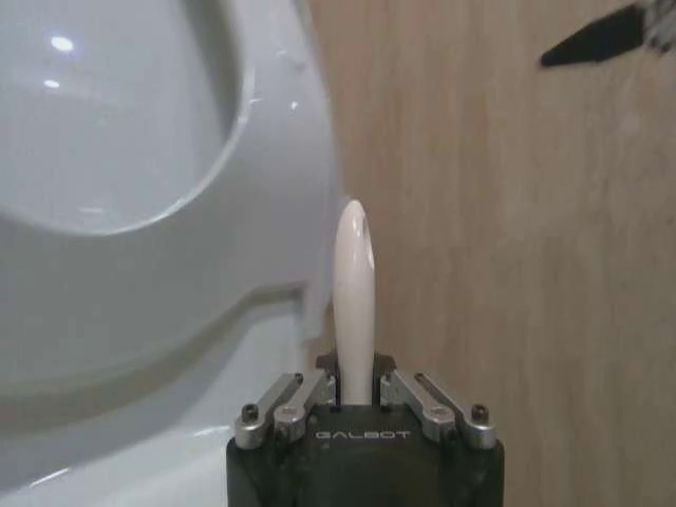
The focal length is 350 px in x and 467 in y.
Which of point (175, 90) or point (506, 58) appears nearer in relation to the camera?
point (175, 90)

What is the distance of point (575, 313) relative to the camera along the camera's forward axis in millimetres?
435

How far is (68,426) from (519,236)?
51.3cm

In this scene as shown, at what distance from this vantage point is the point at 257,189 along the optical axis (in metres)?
0.26

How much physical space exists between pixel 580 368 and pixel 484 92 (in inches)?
12.54

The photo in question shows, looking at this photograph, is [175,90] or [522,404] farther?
[522,404]

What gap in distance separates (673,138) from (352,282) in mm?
428

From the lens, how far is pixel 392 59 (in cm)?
63.1

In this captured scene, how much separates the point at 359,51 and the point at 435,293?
39.5 cm

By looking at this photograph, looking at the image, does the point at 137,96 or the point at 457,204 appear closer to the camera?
the point at 137,96

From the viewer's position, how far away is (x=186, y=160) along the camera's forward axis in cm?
27.5

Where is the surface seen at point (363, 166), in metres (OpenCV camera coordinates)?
(0.048, -0.139, 0.673)

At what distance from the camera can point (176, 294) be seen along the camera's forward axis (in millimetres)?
230

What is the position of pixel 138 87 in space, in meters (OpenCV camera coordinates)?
(-0.158, -0.103, 0.269)

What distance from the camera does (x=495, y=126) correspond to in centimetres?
50.3

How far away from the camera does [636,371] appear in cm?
39.3

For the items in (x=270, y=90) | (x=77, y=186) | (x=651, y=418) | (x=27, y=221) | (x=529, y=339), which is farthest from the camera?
(x=529, y=339)

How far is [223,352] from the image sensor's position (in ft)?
0.93

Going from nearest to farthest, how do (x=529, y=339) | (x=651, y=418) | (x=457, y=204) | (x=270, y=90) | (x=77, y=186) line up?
(x=77, y=186), (x=270, y=90), (x=651, y=418), (x=529, y=339), (x=457, y=204)

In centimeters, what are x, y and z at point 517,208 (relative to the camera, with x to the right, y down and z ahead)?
(25.3, -5.5, 48.3)

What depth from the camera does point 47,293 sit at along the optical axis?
0.18 meters

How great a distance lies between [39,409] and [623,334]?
553mm

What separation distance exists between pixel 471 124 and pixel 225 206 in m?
0.43
